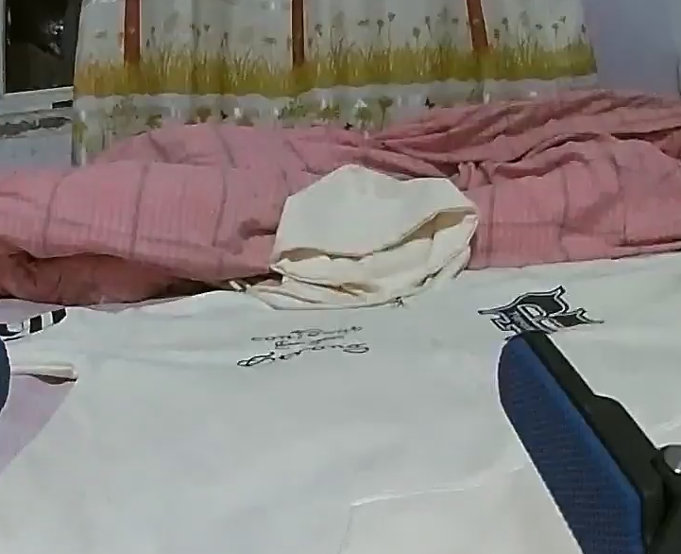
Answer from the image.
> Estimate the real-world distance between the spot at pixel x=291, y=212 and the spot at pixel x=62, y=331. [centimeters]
37.4 centimeters
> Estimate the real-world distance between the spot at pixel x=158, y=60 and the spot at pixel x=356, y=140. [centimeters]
53.8 centimeters
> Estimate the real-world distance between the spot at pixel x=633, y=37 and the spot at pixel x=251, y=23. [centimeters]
115.4 centimeters
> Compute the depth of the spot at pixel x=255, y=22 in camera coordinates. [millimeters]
1368 millimeters
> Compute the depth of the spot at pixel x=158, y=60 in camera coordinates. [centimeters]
122.0 centimeters
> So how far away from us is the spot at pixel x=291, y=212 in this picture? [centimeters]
81.7 centimeters
